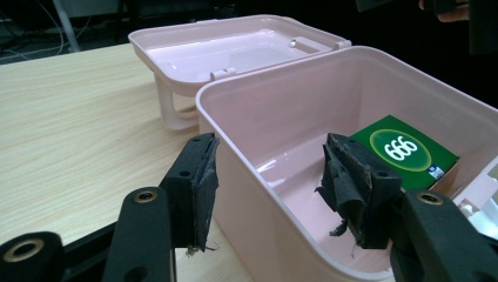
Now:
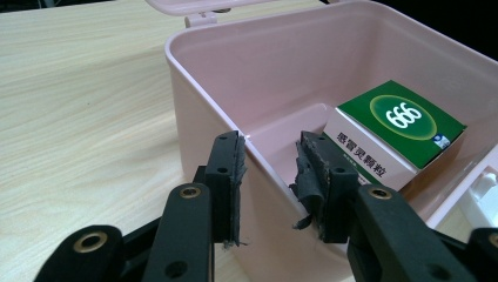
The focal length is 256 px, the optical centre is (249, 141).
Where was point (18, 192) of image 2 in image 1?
[62, 222]
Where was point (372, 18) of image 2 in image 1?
[369, 61]
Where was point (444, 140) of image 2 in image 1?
[438, 171]
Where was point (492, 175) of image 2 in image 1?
[469, 207]
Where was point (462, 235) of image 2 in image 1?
hidden
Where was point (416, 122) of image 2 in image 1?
[412, 155]
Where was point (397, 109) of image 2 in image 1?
[395, 143]
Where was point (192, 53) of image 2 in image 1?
[215, 103]
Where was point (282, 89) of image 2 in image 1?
[291, 125]
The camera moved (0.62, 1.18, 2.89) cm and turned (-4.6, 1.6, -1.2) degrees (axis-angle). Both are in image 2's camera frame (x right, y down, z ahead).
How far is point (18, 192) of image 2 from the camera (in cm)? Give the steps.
Same point in image 1: (62, 222)
Lens distortion: small
Without the rotation = (62, 222) rotated by (4.6, -1.6, 1.2) degrees = (54, 197)
Shift in x = 54 - 18 = 36 px
Pixels from centre = 54 - 249 = -195 px
Depth = (focal length * move right - pixels from centre * move ahead) / shift = (256 * 0.62 - (-195) * 2.89) / 36 = (158.72 - (-563.55)) / 36 = 722.27 / 36 = 20.1 cm
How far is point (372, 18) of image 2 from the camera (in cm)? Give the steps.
Same point in image 1: (369, 61)
Lens distortion: small
Without the rotation = (369, 61) rotated by (4.6, -1.6, 1.2) degrees = (366, 42)
Shift in y = 42 - 18 = 24 px
Pixels from centre = 42 - 141 = -99 px
Depth = (focal length * move down - pixels from centre * move ahead) / shift = (256 * 1.18 - (-99) * 2.89) / 24 = (302.08 - (-286.11)) / 24 = 588.19 / 24 = 24.5 cm
